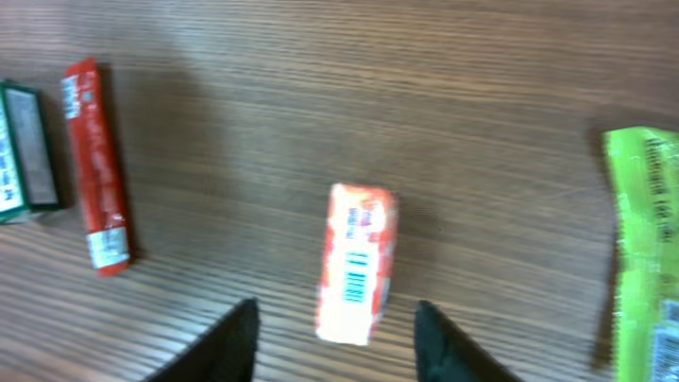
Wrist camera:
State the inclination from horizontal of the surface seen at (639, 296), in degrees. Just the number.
37
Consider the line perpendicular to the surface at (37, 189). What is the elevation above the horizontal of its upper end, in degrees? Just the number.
5
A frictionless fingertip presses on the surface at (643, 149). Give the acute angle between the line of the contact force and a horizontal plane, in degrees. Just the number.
45
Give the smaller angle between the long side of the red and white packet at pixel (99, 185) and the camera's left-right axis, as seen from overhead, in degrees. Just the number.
79
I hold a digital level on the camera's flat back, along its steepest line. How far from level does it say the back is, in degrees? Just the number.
11
